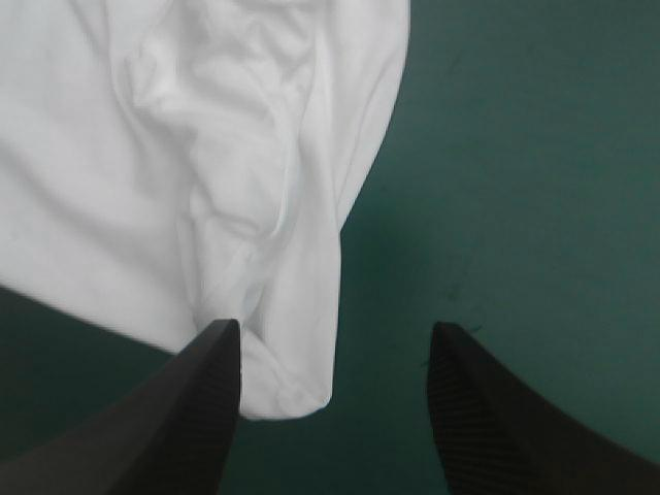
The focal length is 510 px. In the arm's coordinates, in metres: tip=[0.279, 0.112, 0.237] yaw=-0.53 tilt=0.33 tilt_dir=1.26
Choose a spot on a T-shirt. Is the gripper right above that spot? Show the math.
T-shirt: at (154, 155)
Going straight down, the gripper lands at: (351, 273)
Error right in the picture ≈ -0.108 m
Error up in the picture ≈ 0.061 m
Picture right, in the arm's axes = (cos(yaw), sin(yaw)) = (cos(-0.53), sin(-0.53)) = (0.863, -0.506)
Picture up, in the arm's axes = (-sin(yaw), cos(yaw)) = (0.506, 0.863)
Move = error right * picture right + error up * picture up = -0.108 * (0.863, -0.506) + 0.061 * (0.506, 0.863) = (-0.062, 0.107) m
Goal = tip + move = (0.279, 0.112) + (-0.062, 0.107) = (0.217, 0.219) m
Length of the move = sqrt((-0.062)^2 + 0.107^2) = 0.124 m
Lined up (within 0.02 m)? 0.124 >= 0.02, so no
